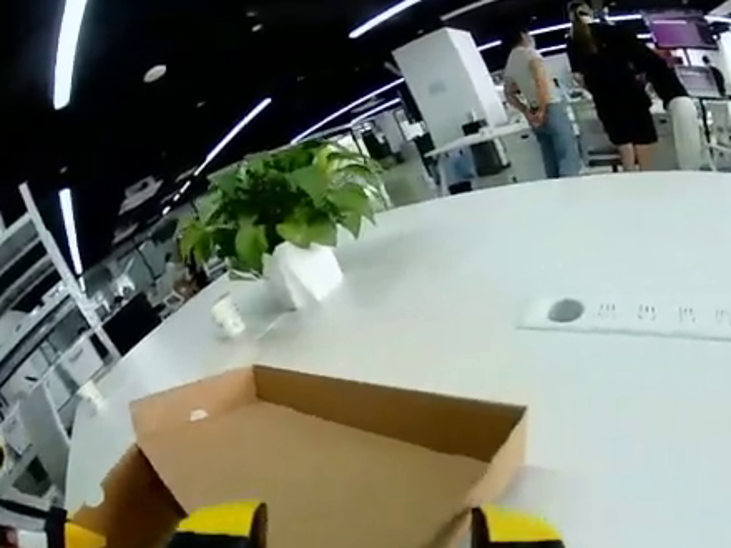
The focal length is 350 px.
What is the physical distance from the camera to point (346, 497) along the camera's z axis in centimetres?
16.9

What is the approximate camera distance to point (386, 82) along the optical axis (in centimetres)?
561.7

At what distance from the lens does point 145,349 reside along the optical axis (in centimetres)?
109.7

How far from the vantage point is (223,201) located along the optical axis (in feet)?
1.637

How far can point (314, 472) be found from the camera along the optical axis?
19.9cm

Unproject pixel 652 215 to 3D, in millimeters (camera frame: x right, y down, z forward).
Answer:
(443, -121, 411)

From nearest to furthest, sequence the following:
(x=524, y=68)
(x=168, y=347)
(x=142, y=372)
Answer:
1. (x=142, y=372)
2. (x=168, y=347)
3. (x=524, y=68)

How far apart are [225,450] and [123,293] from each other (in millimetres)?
6061

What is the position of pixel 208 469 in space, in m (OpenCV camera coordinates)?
(-0.114, 0.134, 0.202)

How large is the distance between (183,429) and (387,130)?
6.273 meters

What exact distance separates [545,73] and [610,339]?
2.391 m

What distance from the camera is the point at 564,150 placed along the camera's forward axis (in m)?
2.118

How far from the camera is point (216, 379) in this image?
0.329m

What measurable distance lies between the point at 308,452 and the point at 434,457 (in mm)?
92

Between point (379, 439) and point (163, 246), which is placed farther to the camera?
point (163, 246)

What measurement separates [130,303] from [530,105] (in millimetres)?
3294

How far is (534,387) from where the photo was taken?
244 millimetres

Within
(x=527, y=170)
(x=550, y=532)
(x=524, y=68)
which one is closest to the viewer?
(x=550, y=532)

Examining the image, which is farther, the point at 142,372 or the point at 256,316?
the point at 142,372

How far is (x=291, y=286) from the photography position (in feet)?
2.022

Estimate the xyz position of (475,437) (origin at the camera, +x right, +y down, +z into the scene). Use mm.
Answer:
(70, 99, 192)

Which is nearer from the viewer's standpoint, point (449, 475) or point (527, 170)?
point (449, 475)

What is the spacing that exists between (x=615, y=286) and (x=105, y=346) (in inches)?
89.22
